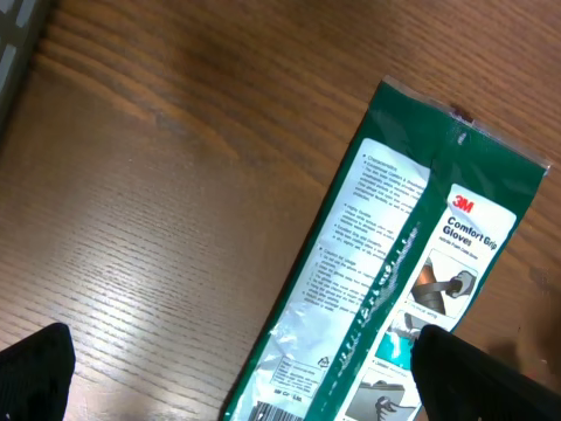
* **the packet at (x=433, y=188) forward distance from tips along the gripper's axis (mm):** 169
* **the packet left-right relation to gripper:** right
